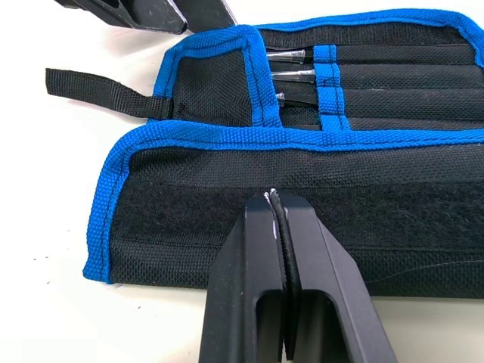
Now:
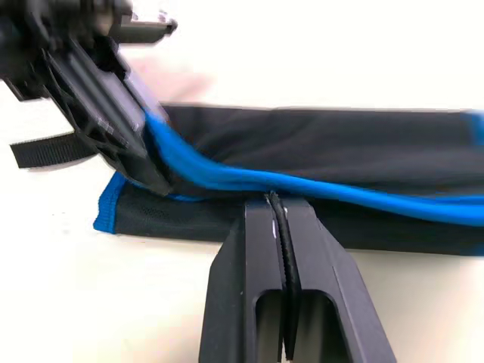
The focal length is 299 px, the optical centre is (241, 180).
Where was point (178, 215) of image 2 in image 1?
[197, 254]
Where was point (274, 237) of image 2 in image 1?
on the gripper
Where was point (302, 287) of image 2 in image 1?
on the gripper
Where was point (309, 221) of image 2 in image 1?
on the gripper
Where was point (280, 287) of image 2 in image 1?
on the gripper
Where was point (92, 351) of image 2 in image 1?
out of view
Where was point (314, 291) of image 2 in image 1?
on the gripper
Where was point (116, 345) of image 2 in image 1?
out of view
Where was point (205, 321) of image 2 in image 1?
on the gripper
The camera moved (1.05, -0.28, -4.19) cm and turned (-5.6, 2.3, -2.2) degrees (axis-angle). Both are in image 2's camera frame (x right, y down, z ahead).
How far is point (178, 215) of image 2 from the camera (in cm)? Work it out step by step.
In image 1: (197, 254)
Lens distortion: small
Corrected for the turn = (197, 254) rotated by (5.6, -2.3, 2.2) degrees = (183, 222)
Parallax in y = 222 − 215 = 7 px, too small to triangulate
Estimated depth ≈ 13.6 cm
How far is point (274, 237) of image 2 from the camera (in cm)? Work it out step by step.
In image 1: it moves with the camera, so can't triangulate
Estimated depth ≈ 6.7 cm
